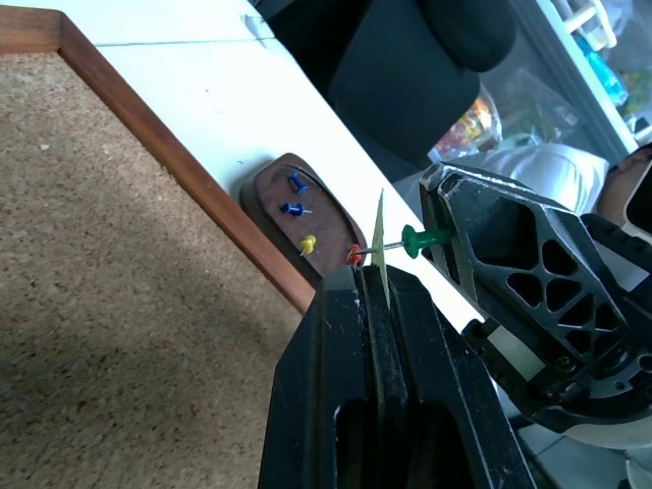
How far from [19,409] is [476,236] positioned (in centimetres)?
11.4

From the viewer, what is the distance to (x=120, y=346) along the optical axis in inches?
4.77

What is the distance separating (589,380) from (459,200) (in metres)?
0.076

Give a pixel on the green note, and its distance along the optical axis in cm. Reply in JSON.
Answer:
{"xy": [379, 242], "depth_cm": 9.9}

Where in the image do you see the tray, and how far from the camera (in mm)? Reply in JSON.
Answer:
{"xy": [300, 213], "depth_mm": 253}

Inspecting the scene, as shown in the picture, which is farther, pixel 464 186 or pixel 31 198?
pixel 31 198

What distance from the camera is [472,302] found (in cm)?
9.4

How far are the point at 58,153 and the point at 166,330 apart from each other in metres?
0.074

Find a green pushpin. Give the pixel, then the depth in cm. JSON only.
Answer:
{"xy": [425, 238], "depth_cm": 8.8}

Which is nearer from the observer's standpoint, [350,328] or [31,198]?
[350,328]

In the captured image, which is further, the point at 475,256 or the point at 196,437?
the point at 196,437

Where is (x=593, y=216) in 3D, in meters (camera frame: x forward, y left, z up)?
(0.131, -0.088, 0.010)

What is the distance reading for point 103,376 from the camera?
0.113 m

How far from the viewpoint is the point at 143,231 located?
0.496 feet

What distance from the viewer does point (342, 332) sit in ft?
0.212

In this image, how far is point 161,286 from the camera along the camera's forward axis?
14.4 centimetres

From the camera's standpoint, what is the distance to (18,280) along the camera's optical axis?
109 mm

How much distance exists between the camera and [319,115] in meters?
0.461

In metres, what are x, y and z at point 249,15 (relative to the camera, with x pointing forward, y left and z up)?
(0.446, 0.087, 0.259)

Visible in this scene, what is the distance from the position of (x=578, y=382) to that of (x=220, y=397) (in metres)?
0.114
